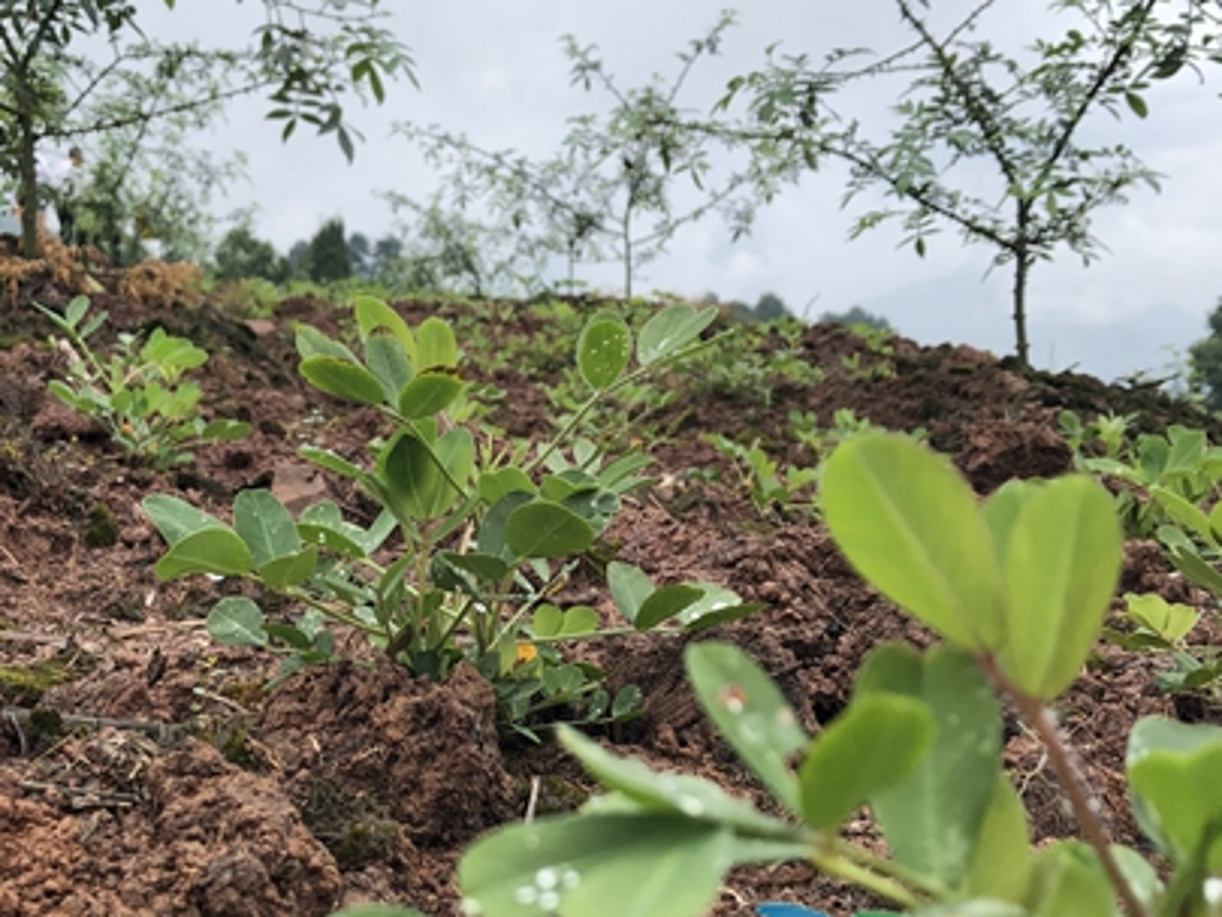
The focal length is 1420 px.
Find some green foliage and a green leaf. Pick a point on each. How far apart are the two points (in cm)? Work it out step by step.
Green foliage: pixel (451, 526), depth ~ 50.1 cm
Green leaf: pixel (598, 873), depth ~ 23.1 cm
Difference in the image plane ~ 5.1 cm
Depth difference = 50.1 - 23.1 = 27.0 cm
Straight-line distance = sqrt(difference in the image plane**2 + depth difference**2) = sqrt(5.1**2 + 27.0**2) = 27.5 cm
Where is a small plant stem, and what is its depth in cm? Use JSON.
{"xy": [1075, 797], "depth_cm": 24.9}
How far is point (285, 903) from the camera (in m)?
0.400
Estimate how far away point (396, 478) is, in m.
0.484
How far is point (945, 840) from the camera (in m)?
0.253
